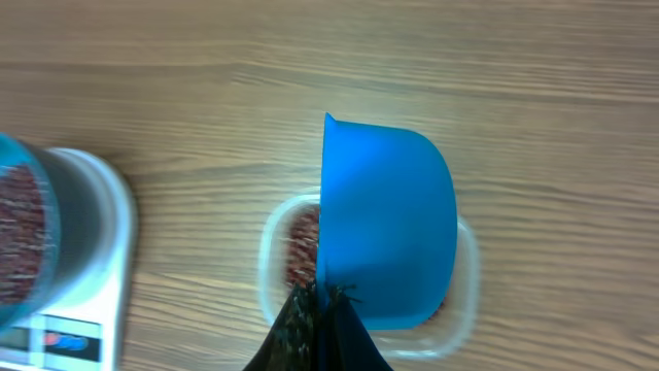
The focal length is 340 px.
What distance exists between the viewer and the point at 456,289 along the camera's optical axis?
0.252m

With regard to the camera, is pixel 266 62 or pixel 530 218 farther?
pixel 266 62

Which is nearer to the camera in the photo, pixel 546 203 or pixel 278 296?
pixel 278 296

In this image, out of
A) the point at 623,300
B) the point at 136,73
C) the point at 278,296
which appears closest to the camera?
the point at 278,296

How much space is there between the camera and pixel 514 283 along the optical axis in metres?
0.304

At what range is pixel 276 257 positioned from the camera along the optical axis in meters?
0.265

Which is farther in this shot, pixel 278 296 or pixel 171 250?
pixel 171 250

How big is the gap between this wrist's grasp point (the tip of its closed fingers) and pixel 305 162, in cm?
24.5

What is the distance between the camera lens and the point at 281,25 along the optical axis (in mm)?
345

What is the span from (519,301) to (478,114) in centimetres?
17.7

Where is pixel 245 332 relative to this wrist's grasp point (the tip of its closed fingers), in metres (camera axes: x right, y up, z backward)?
(-0.079, -0.111, -0.230)

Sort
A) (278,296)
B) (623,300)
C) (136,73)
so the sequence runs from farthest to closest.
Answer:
1. (136,73)
2. (623,300)
3. (278,296)

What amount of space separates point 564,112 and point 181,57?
0.387 meters

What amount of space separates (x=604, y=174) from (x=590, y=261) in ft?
0.264

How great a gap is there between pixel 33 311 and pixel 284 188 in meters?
0.217

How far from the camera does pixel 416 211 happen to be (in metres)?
0.105

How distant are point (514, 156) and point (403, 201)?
0.260 metres

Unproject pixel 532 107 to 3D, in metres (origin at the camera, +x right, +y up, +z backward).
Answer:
(0.196, 0.072, -0.315)

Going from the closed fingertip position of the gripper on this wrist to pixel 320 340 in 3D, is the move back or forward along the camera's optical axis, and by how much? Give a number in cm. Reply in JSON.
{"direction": "back", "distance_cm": 2.2}

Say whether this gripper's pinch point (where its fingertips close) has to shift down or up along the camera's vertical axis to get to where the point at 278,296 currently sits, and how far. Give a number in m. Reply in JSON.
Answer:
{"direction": "down", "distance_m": 0.055}

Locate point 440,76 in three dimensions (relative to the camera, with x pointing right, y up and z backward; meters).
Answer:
(0.111, 0.104, -0.326)

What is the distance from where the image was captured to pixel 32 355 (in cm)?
32.7

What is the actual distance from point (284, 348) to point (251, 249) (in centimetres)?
28.0

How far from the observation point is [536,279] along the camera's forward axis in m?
0.303

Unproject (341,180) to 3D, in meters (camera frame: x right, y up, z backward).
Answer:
(0.005, 0.001, -0.104)

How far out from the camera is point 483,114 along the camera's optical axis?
1.046 feet

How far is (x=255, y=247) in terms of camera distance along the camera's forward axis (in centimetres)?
33.0
